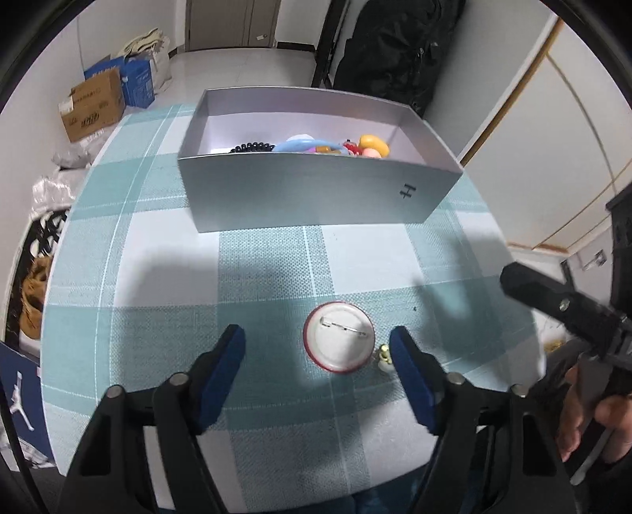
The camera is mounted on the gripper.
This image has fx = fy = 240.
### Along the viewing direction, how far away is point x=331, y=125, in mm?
191 millimetres

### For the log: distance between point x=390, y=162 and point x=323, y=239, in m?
0.069 metres

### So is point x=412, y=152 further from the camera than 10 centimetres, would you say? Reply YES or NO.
YES

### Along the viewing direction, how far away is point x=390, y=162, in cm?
12.5 centimetres

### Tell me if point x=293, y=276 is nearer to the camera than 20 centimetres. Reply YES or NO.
YES

